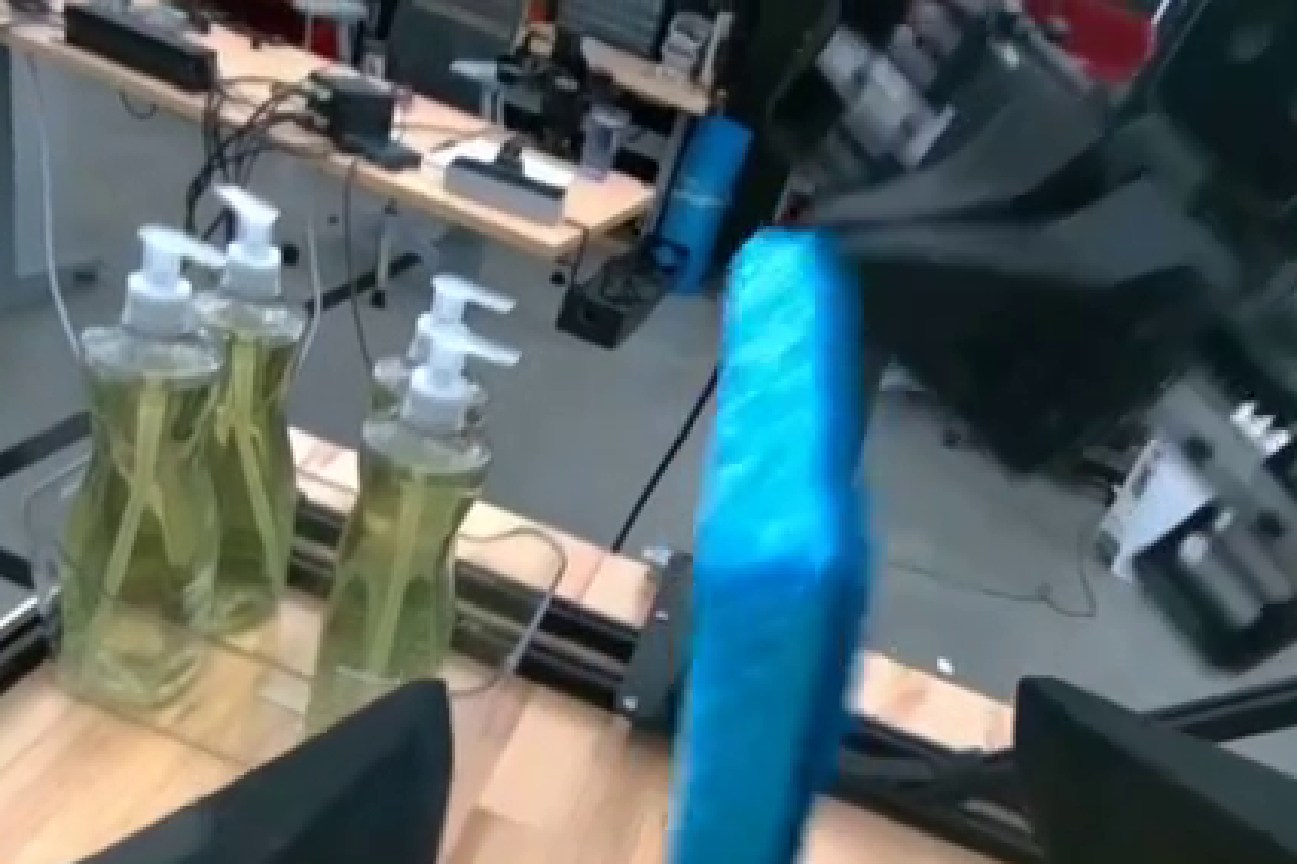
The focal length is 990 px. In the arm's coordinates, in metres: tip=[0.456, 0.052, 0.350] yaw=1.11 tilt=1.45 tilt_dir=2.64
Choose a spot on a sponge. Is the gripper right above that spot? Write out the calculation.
Sponge: at (761, 581)
Spot straight below the gripper: (743, 730)
Offset right in the picture ≈ -0.005 m
Offset up in the picture ≈ -0.005 m (measured in the arm's xy plane; from this camera angle, the point appears above the landing spot)
Picture right, in the arm's axes = (cos(yaw), sin(yaw)) = (cos(1.11), sin(1.11)) = (0.445, 0.896)
Picture up, in the arm's axes = (-sin(yaw), cos(yaw)) = (-0.896, 0.445)
Move = offset right × picture right + offset up × picture up = -0.005 × (0.445, 0.896) + (-0.005) × (-0.896, 0.445) = (0.002, -0.007) m
Goal = tip + move = (0.456, 0.052) + (0.002, -0.007) = (0.458, 0.045) m
Length of the move = √(0.002² + (-0.007)²) = 0.007 m
Lined up (within 0.02 m)? 0.007 < 0.02, so yes
